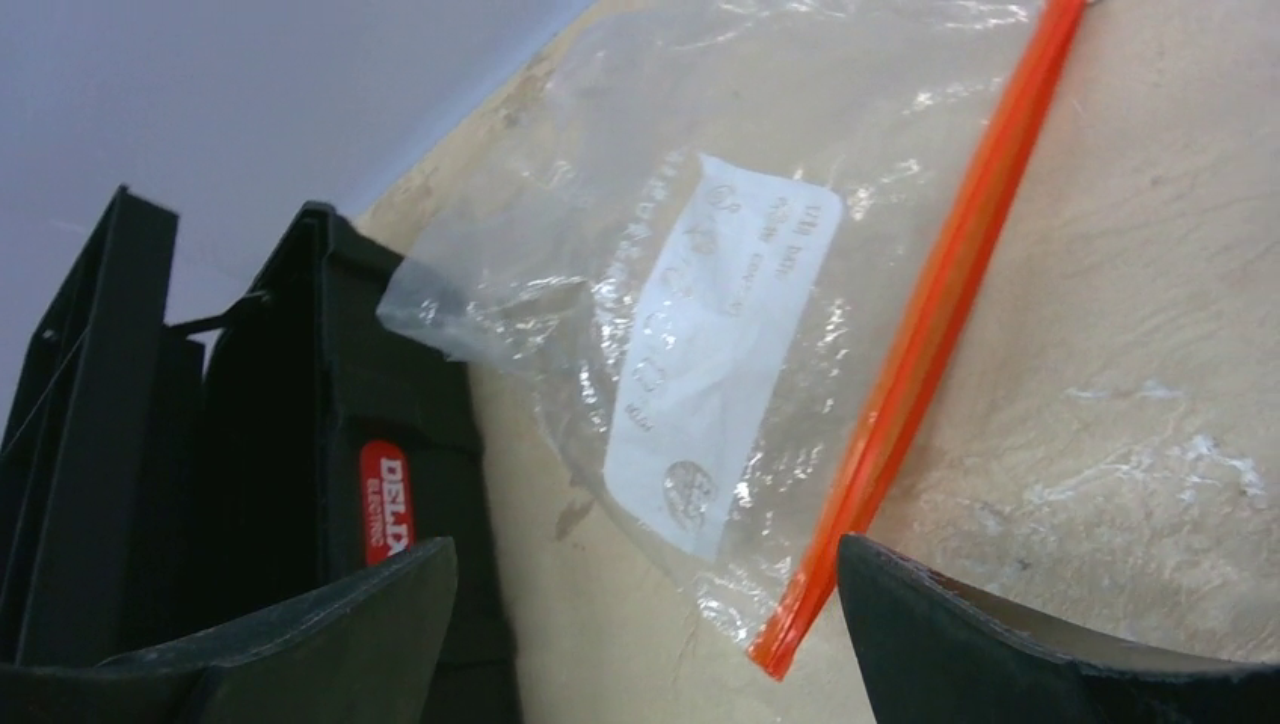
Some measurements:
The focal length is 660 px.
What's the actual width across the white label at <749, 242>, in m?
Approx. 0.052 metres
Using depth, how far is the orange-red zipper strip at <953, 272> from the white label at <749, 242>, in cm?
Approx. 6.5 centimetres
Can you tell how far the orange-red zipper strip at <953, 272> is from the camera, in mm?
Approx. 208 millimetres
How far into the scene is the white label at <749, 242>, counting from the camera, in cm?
Approx. 21.4 centimetres
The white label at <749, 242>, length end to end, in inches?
Approx. 5.1 inches
